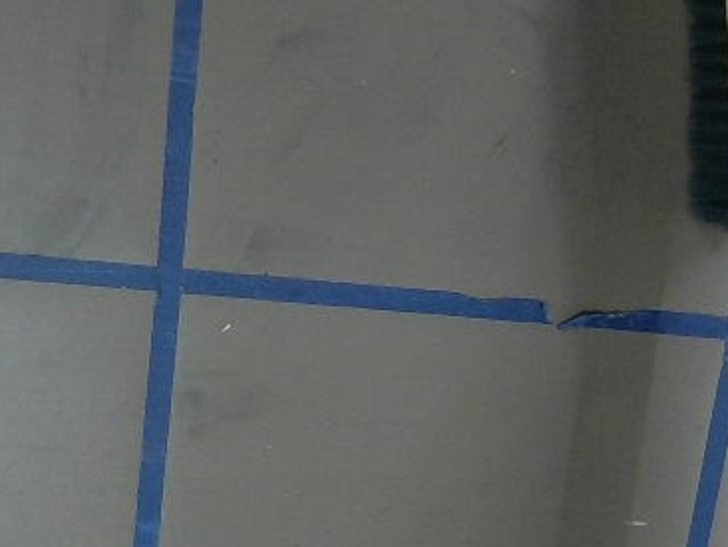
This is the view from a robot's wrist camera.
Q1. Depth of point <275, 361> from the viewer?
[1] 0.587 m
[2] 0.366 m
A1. [2]

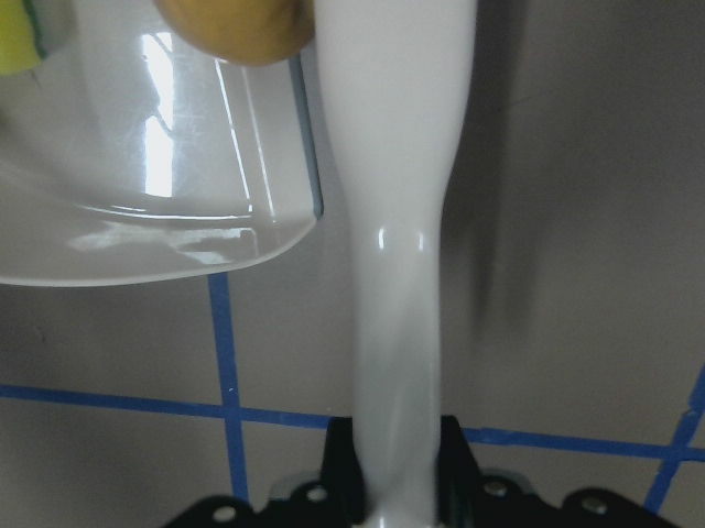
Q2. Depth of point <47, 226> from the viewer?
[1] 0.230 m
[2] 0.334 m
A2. [1]

